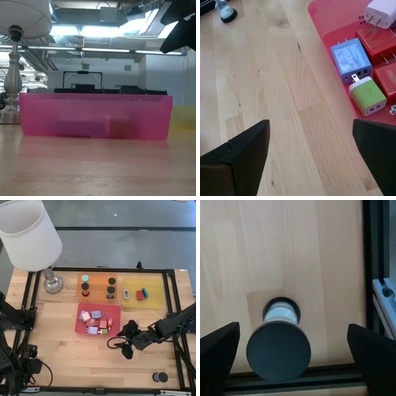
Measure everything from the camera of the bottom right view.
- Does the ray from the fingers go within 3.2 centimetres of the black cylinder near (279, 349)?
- yes
